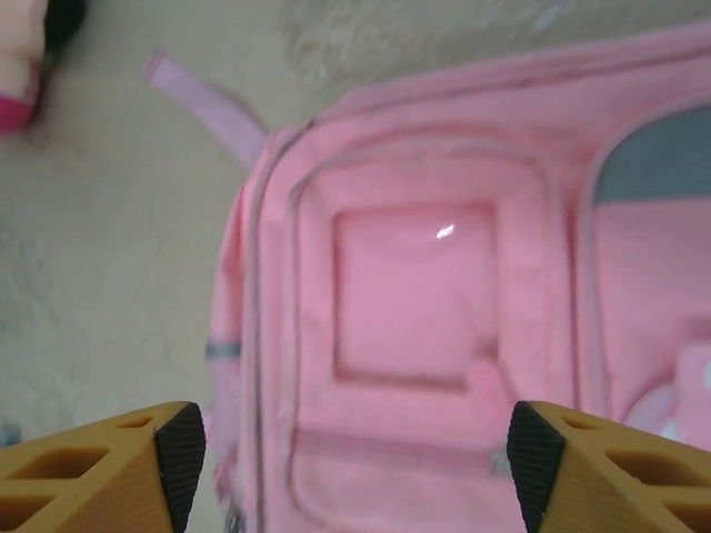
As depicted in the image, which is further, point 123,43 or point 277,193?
point 123,43

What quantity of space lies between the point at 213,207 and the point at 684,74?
270mm

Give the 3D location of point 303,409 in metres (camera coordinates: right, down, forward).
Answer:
(-0.021, 0.063, 0.190)

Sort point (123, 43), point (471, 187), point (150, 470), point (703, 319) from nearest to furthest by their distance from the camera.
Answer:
1. point (150, 470)
2. point (703, 319)
3. point (471, 187)
4. point (123, 43)

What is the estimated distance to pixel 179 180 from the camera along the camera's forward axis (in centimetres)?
32.9

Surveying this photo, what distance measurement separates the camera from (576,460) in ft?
0.221

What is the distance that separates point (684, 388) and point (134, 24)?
44.4 cm

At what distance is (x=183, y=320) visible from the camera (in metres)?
0.315

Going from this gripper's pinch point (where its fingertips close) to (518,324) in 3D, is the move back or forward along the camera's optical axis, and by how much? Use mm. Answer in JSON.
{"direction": "forward", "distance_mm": 66}

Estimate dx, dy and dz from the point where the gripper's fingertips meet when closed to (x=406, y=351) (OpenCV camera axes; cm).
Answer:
(2.1, 0.1, 8.3)

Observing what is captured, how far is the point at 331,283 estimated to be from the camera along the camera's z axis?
0.625 feet

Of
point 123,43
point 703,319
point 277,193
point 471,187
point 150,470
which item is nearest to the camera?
point 150,470

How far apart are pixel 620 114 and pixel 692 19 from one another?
0.102 m

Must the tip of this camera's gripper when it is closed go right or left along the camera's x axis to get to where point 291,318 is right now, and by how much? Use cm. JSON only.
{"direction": "left", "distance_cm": 2.8}

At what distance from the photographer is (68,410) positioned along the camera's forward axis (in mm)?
358

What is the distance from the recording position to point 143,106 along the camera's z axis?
0.354 m

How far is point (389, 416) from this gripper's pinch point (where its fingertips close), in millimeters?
91

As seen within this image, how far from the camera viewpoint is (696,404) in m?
0.136

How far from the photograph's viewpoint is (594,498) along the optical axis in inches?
2.45

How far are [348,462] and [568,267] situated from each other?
0.384 ft

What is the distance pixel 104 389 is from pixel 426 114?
32.0cm

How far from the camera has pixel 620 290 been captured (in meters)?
0.152

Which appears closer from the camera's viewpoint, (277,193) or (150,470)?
(150,470)

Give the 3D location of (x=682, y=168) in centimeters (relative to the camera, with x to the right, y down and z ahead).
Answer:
(10.9, -3.2, 14.4)

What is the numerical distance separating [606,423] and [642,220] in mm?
99

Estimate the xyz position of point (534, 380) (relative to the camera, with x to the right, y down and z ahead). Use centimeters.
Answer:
(6.4, 4.1, 15.4)
